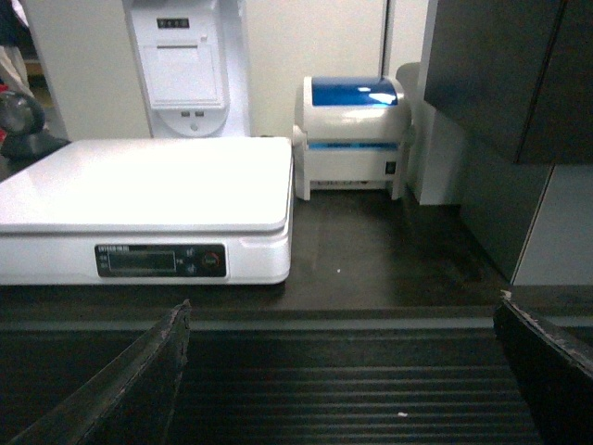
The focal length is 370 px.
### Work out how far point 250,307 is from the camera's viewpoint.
Approx. 38.4 centimeters.

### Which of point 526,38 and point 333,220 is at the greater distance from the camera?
Point 333,220.

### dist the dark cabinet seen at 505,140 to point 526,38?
Approx. 7.3 centimeters.

